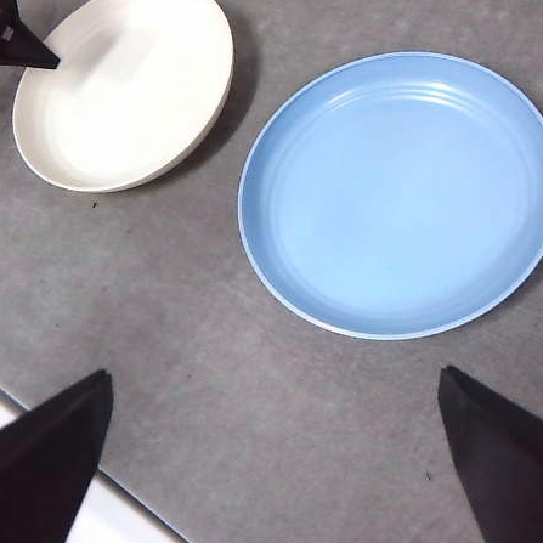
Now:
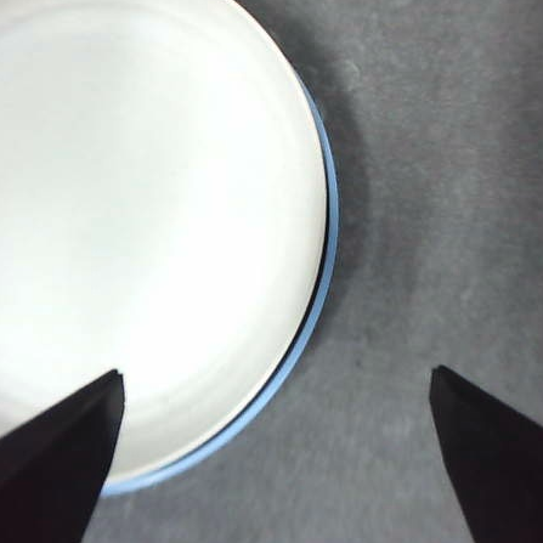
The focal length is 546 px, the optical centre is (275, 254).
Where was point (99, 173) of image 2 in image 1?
[392, 164]
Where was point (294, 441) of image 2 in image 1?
[477, 360]
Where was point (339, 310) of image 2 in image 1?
[531, 289]
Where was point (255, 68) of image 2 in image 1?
[520, 127]
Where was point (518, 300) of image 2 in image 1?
out of view
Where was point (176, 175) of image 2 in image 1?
[443, 178]
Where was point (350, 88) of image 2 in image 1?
out of view
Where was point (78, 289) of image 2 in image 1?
[358, 228]
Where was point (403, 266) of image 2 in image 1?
out of view
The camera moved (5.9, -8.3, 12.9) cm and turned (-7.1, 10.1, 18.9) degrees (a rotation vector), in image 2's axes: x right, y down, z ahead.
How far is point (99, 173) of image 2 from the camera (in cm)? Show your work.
Match in image 1: (392, 164)
Lens distortion: small
Without the rotation = (392, 164) rotated by (7.1, -10.1, -18.9) degrees = (251, 78)
Parallax in x = 251 − 99 = 152 px
Pixels from centre = 251 − 275 = -24 px
Depth = (focal length × move right − pixels from centre × move ahead) / parallax = (546 × 5.9 − (-24) × 12.9) / 152 = (3221.4 − (-309.6)) / 152 = 3531 / 152 = 23.2 cm
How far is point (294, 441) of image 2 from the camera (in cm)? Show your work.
Match in image 1: (477, 360)
Lens distortion: small
Without the rotation = (477, 360) rotated by (7.1, -10.1, -18.9) degrees = (384, 237)
Parallax in y = 237 − 441 = -204 px
Pixels from centre = 237 − 254 = -17 px
Depth = (focal length × move down − pixels from centre × move ahead) / parallax = (546 × (-8.3) − (-17) × 12.9) / (-204) = (-4531.8 − (-219.3)) / (-204) = -4312.5 / (-204) = 21.1 cm
